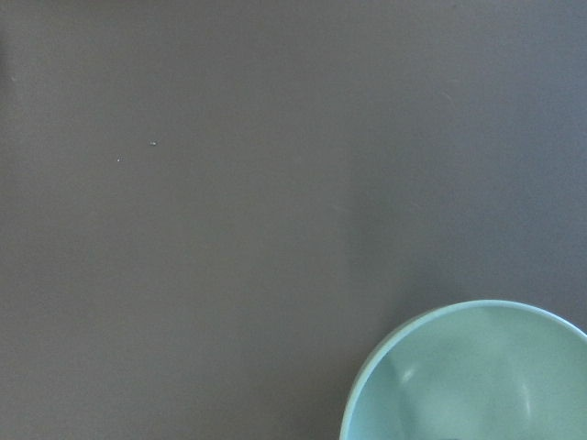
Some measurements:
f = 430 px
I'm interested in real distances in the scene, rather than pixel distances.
<question>How much is the distance from pixel (304, 115) to pixel (173, 416)?</question>
<answer>Approximately 17.9 centimeters</answer>
<question>Work out how far pixel (113, 313) is from the camera's viewpoint.</question>
<answer>Approximately 23.3 centimeters</answer>
<question>Straight-line distance, pixel (228, 200) to pixel (104, 74)?</question>
<answer>Approximately 10.0 centimeters</answer>
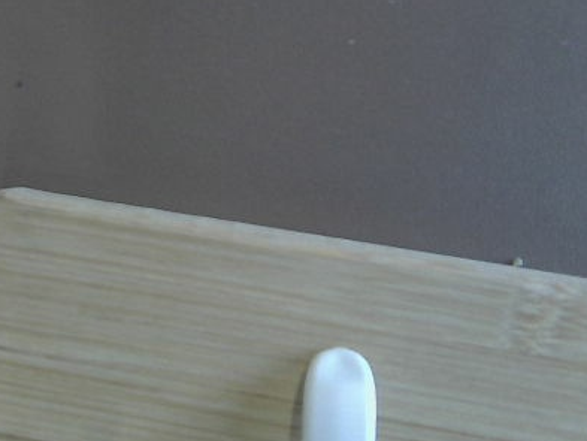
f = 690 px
<question>How much is the distance from pixel (465, 91) to pixel (296, 335)?</question>
<answer>Approximately 7.9 centimeters</answer>
<question>Work out how far pixel (135, 392) is from the camera's viewpoint.</question>
<answer>Approximately 17.8 centimeters</answer>
<question>Straight-line distance, pixel (247, 369) to pixel (135, 392)?</question>
<answer>Approximately 3.0 centimeters</answer>
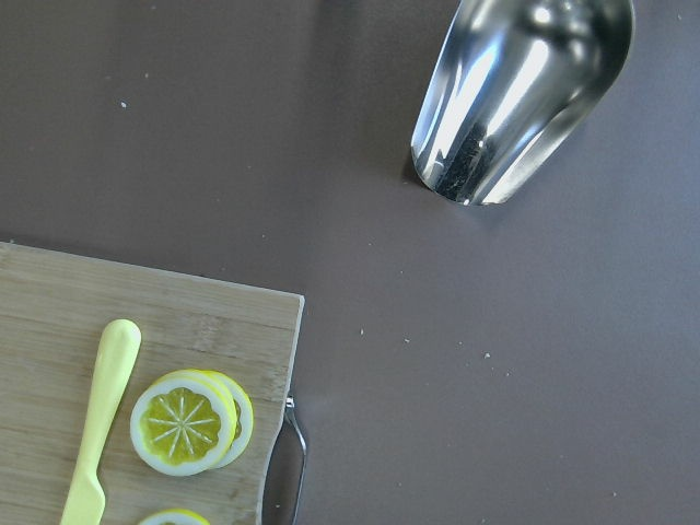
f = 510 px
<question>How much is the distance from pixel (109, 179) to pixel (485, 94)?</question>
<answer>Approximately 23.4 centimeters</answer>
<question>Work out how far pixel (489, 143) is from the camera's viewpoint.</question>
<answer>Approximately 29.7 centimeters</answer>
<question>Straight-line distance, pixel (489, 143) to pixel (302, 417)?</question>
<answer>Approximately 20.3 centimeters</answer>
